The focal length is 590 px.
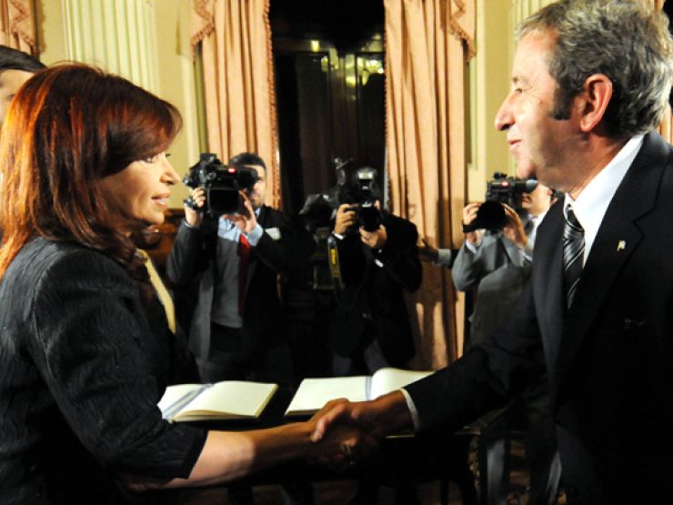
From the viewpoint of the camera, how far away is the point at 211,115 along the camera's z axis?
4141 millimetres

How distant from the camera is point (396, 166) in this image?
4313 millimetres

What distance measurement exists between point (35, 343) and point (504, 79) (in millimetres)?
4107

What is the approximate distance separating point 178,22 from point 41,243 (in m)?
3.61

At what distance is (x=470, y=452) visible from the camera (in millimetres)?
1348

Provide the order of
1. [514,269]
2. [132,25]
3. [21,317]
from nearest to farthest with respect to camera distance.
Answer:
[21,317] → [514,269] → [132,25]

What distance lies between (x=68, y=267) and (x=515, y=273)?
216cm

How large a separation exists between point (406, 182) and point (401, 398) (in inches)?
117

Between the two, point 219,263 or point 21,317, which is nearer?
point 21,317

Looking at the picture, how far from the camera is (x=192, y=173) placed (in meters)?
2.91

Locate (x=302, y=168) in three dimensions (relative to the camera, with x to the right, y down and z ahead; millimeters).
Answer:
(-260, -639, 4529)

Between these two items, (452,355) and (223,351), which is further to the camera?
(452,355)

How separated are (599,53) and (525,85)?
0.52ft

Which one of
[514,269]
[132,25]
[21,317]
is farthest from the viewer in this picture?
[132,25]

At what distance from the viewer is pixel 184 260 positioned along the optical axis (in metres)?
2.82

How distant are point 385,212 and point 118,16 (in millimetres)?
2191

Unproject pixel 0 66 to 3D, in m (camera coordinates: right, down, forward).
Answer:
(-0.97, -0.54, 1.73)

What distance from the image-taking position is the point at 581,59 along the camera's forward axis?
1151 millimetres

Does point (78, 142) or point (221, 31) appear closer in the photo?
point (78, 142)

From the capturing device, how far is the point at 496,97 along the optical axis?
14.4 ft

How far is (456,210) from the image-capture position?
4.34 meters

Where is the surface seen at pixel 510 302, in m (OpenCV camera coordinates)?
(0.79, 0.23, 2.67)

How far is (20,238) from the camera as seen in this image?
41.0 inches
